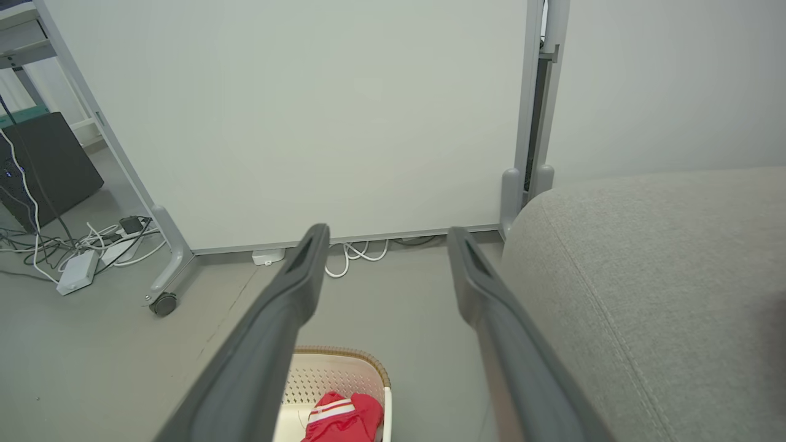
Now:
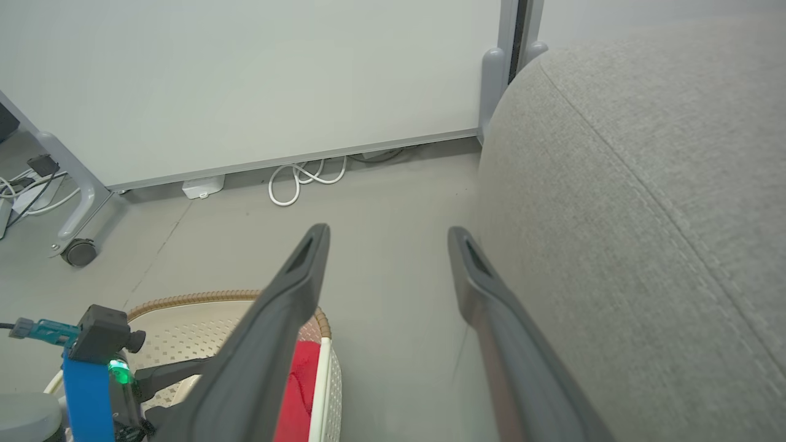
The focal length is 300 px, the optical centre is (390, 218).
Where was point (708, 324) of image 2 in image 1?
[617, 373]
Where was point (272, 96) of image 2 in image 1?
[340, 193]
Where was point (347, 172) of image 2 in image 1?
[389, 251]
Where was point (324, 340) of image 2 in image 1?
[386, 389]
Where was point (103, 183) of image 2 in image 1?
[190, 247]
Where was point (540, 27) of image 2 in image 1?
[546, 154]
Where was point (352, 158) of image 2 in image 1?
[393, 240]
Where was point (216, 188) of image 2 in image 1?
[279, 257]
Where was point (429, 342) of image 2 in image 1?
[459, 405]
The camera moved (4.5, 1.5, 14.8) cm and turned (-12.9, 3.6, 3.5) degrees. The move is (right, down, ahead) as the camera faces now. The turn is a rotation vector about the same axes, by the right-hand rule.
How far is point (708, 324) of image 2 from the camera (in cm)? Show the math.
Match in image 1: (617, 373)
Lens distortion: too large to triangulate
Estimated depth ≈ 10.8 cm
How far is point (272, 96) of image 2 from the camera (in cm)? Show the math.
Match in image 1: (340, 193)
Lens distortion: small
Without the rotation = (340, 193) rotated by (12.9, -3.6, -3.5) degrees = (314, 126)
Parallax in x = 314 − 272 = 42 px
Pixels from centre = 314 − 390 = -76 px
Depth = (focal length × move right − pixels from centre × move ahead) ÷ parallax = (300 × 4.5 − (-76) × 14.8) ÷ 42 = (1350 − (-1124.8)) ÷ 42 = 2474.8 ÷ 42 = 58.9 cm
